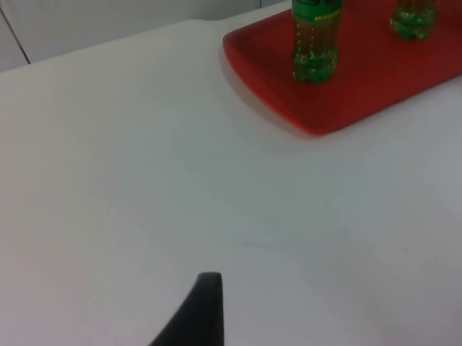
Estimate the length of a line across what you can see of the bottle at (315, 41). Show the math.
True size ≈ 5.2 cm
Endpoints: (294, 41), (336, 41)
Size in the image = 336 − 294 = 42 px
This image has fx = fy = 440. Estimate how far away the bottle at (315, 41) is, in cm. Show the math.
Depth = focal length × true size ÷ size in the image = 440 × 5.2 ÷ 42 = 54.5 cm
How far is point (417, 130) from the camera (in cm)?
54.2
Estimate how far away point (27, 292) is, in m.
0.446
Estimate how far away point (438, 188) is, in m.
0.485
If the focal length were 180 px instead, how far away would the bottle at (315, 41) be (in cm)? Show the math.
Depth = focal length × true size ÷ size in the image = 180 × 5.2 ÷ 42 = 22.3 cm
